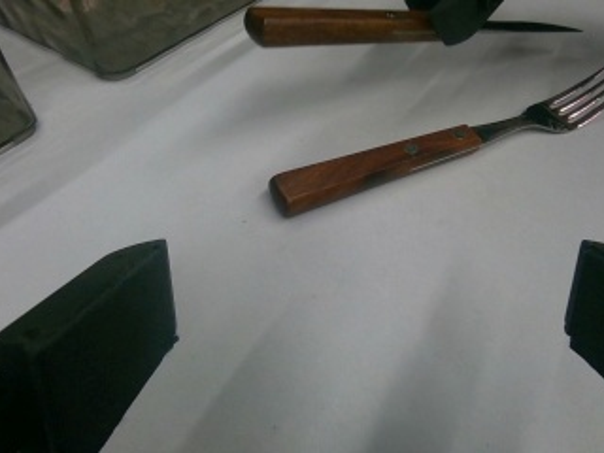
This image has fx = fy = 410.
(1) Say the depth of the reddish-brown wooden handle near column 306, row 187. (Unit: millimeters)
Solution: 154 mm
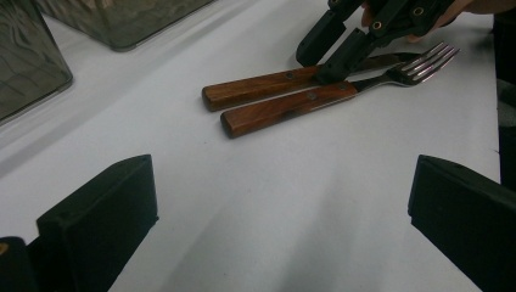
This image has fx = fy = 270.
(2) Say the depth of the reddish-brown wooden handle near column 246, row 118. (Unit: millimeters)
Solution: 156 mm
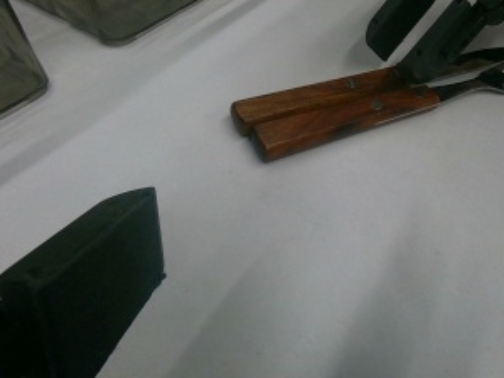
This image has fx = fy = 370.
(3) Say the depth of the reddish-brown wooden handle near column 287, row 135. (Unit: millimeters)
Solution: 157 mm
